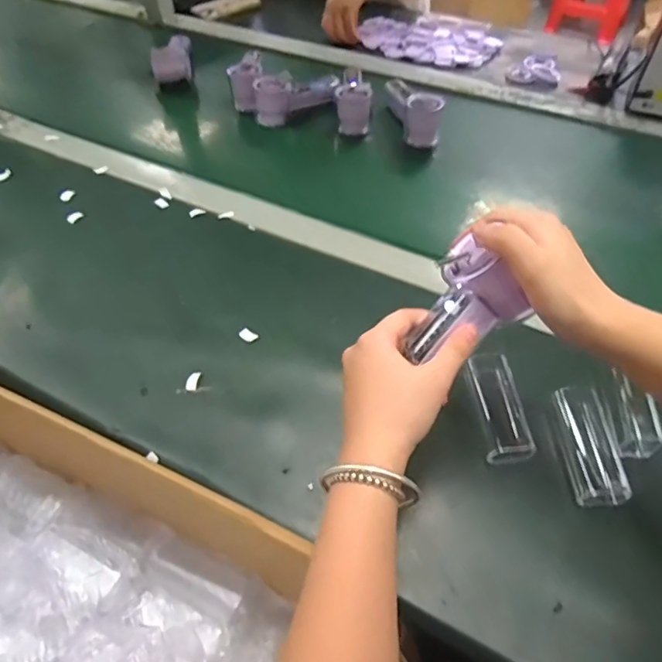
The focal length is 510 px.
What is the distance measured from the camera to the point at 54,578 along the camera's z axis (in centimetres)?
44.7

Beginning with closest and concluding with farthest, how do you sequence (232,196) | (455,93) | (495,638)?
(495,638) → (232,196) → (455,93)

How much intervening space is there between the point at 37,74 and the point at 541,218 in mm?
1423

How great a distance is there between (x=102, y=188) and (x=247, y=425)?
16.86 inches

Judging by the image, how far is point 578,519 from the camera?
0.416 m

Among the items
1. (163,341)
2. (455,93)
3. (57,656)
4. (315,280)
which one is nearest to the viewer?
(57,656)

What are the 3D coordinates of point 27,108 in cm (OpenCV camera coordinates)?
(-79.8, -58.5, 133.2)

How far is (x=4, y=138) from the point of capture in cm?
77.2

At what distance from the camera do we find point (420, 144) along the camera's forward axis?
762 mm

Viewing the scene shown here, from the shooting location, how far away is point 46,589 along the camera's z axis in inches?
17.40

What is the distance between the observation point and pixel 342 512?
0.295 meters

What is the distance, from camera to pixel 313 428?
18.33 inches

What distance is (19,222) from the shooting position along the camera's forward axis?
65.7 centimetres

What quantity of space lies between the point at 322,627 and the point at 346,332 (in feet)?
1.017

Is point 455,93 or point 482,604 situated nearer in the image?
point 482,604

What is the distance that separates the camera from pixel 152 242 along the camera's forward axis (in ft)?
2.049

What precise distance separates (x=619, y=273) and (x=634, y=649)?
41.8cm

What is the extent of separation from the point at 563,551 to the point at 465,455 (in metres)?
0.105

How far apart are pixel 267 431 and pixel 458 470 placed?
17.6cm

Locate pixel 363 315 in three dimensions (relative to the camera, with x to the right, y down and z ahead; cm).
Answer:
(3.5, -1.7, 54.6)

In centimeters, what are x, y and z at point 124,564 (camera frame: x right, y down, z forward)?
(-18.6, 21.2, 45.8)

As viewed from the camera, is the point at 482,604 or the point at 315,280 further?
the point at 315,280

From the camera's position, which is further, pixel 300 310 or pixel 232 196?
pixel 232 196
